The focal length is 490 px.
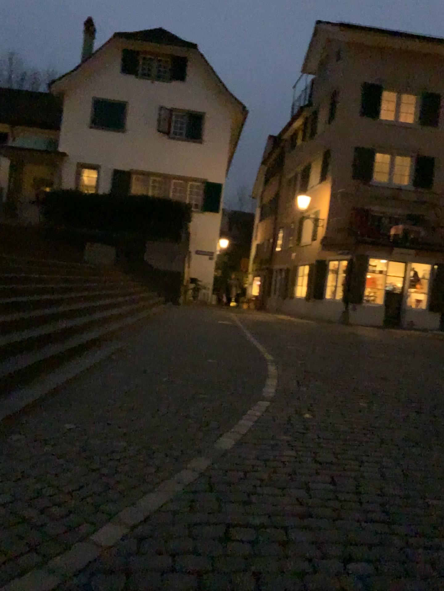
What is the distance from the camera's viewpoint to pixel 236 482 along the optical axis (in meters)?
3.16

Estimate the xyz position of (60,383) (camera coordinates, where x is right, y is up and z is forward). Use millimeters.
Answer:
(-1561, -915, 4785)

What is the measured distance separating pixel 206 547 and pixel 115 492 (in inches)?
27.8

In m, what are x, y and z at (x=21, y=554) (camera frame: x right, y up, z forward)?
(-0.89, -1.17, 2.18)

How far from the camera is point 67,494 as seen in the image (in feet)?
8.99

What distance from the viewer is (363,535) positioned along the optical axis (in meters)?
2.62

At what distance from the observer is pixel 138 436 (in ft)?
12.4

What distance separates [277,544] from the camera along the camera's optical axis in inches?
96.9

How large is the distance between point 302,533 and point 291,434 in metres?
1.66

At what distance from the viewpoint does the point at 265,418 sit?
4672mm

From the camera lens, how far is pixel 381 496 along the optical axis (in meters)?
3.13

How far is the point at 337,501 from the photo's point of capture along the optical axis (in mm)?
3004

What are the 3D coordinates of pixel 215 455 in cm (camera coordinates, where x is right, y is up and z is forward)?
(-4, -122, 362)

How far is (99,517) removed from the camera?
8.42ft
